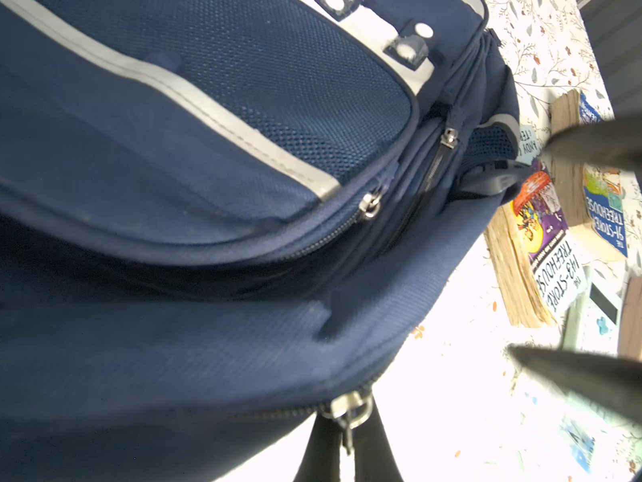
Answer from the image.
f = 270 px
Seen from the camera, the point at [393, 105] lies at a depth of 12.4 cm.
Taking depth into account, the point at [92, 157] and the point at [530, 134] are 45.4 cm apart.
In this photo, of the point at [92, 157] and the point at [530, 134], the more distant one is the point at [530, 134].
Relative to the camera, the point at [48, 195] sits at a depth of 7.2 cm.
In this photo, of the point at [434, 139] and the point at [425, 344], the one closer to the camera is the point at [434, 139].
